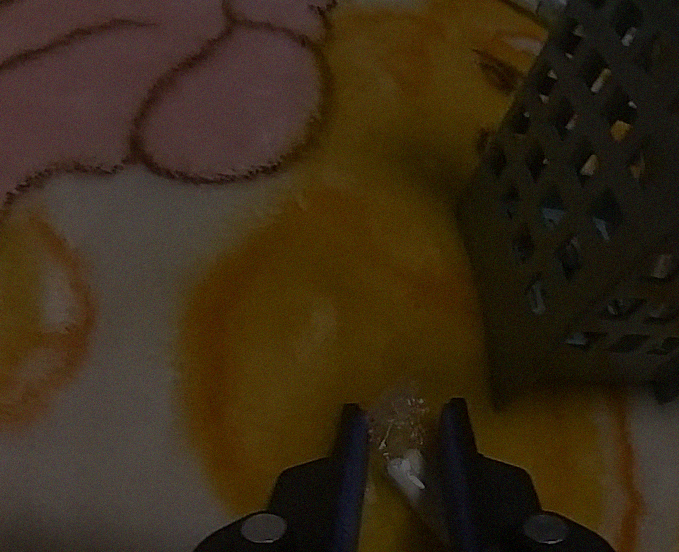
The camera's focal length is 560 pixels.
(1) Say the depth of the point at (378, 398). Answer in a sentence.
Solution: The point at (378, 398) appears at a camera distance of 12.2cm.
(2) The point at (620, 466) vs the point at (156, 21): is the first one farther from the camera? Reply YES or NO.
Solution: NO
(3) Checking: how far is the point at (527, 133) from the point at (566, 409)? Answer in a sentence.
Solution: The 3D distance between the point at (527, 133) and the point at (566, 409) comes to 7.1cm.
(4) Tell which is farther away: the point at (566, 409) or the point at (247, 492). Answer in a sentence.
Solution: From the camera's viewpoint, the farther of the point at (566, 409) and the point at (247, 492) is the point at (566, 409).
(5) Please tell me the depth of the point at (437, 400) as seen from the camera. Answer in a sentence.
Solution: The camera sees the point at (437, 400) at a depth of 12.5cm.
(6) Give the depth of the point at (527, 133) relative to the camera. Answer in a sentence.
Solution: The distance between the lens and the point at (527, 133) is 12.9cm.
